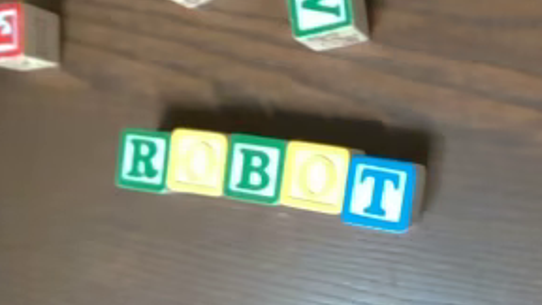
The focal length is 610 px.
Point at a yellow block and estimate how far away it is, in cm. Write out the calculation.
Position in the image: (198, 147)
Edge pixels: (193, 192), (200, 132)
Size in the image = sqrt((200 - 193)^2 + (192 - 132)^2) = 60 px
Actual size ≈ 2.9 cm
Distance from the camera = focal length * actual size / size in the image = 610 * 2.9 / 60 = 29.5 cm
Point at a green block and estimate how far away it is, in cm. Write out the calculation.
Position in the image: (258, 151)
Edge pixels: (251, 201), (259, 137)
Size in the image = sqrt((259 - 251)^2 + (201 - 137)^2) = 64 px
Actual size ≈ 3.0 cm
Distance from the camera = focal length * actual size / size in the image = 610 * 3.0 / 64 = 28.6 cm
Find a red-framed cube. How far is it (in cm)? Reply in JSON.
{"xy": [19, 27], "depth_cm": 33.0}
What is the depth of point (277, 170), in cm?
28.3
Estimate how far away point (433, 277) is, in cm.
29.1
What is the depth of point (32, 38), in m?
0.337
